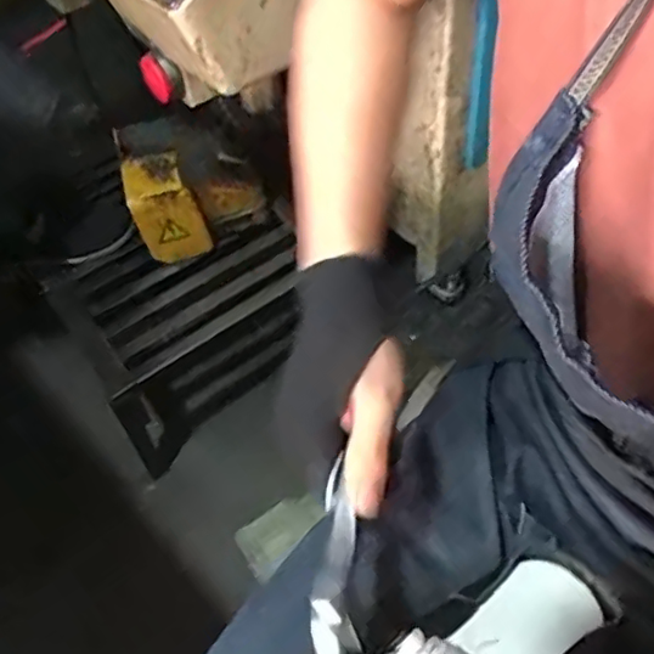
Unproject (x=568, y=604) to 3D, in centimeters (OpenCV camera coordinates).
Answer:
(13.1, 15.1, 38.0)

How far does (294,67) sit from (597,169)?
0.221 metres

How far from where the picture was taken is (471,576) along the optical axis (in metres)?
0.402

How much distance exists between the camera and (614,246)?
0.951 ft

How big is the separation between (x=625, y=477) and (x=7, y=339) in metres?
0.977

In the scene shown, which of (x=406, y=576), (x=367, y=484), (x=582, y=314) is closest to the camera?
(x=582, y=314)

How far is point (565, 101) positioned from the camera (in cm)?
26.4

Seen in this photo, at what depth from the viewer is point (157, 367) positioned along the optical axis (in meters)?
1.123

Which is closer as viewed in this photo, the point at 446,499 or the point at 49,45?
the point at 446,499

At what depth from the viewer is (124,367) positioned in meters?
1.122

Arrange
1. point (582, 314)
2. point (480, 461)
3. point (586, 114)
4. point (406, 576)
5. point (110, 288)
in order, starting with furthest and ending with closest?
point (110, 288) > point (480, 461) > point (406, 576) > point (582, 314) > point (586, 114)

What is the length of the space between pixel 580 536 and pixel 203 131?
1010 millimetres

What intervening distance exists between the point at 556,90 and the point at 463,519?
0.262 meters

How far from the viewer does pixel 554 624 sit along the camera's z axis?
372 mm

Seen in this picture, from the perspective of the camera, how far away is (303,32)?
0.426m

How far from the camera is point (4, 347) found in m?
1.107

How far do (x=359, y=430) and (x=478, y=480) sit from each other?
0.121m

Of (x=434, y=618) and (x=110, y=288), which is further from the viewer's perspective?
(x=110, y=288)

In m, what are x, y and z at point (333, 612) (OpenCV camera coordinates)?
(0.003, 0.131, 0.320)

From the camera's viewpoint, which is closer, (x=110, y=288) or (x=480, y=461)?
(x=480, y=461)

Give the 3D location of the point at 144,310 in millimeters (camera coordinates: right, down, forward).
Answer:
(-309, -28, 1180)

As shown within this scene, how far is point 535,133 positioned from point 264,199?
38.01 inches

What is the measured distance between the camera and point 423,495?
45.1cm
